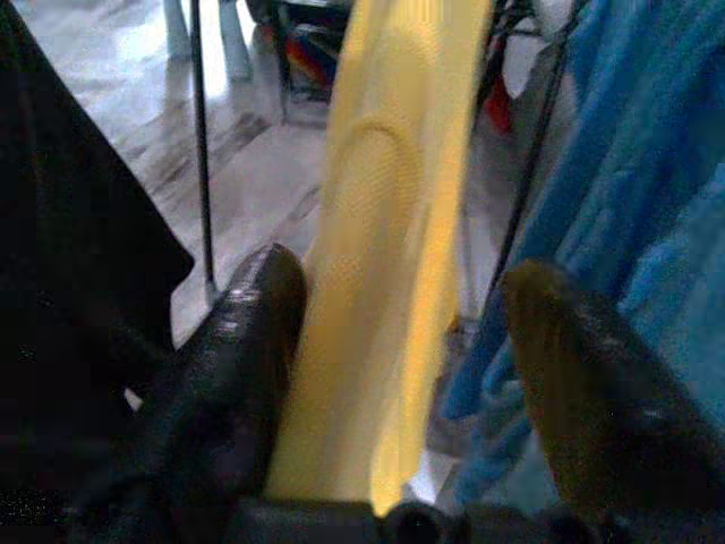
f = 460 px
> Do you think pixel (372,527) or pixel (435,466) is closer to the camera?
pixel (372,527)
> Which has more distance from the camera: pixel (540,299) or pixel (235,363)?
pixel (540,299)
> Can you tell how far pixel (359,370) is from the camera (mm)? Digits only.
79
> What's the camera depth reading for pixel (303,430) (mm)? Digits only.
73
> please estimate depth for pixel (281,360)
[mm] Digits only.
73
